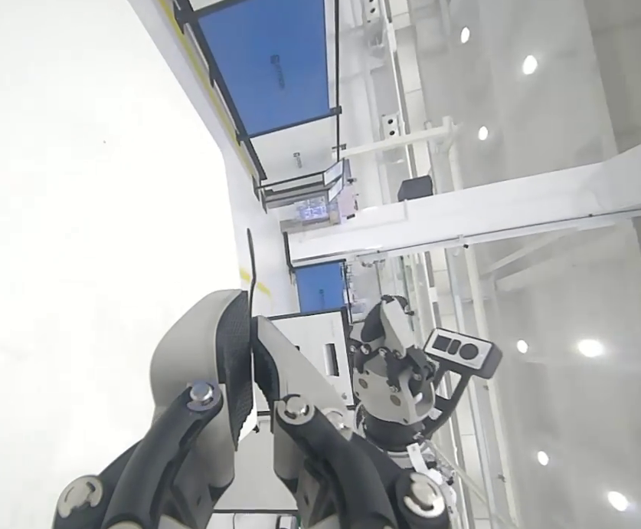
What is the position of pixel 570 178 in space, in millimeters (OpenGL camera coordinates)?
(2173, 729, -3709)

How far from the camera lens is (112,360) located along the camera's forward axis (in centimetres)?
25.7

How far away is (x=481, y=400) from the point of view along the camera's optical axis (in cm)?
503.6

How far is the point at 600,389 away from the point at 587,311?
74.5 centimetres

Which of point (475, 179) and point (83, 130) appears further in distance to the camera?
point (475, 179)

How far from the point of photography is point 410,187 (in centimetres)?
461.8

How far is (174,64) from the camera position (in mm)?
2187

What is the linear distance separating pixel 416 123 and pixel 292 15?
3.690 metres

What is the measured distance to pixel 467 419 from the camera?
16.695 feet

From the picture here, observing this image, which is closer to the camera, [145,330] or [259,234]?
[145,330]

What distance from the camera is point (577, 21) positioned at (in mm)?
4015

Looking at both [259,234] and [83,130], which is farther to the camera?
[259,234]

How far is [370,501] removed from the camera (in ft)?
0.223

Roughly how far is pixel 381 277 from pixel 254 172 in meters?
2.627

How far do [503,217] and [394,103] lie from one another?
277.7 centimetres

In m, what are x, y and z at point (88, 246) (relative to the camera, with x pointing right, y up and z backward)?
(-0.193, 0.017, -0.260)

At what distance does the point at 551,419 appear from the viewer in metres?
4.116

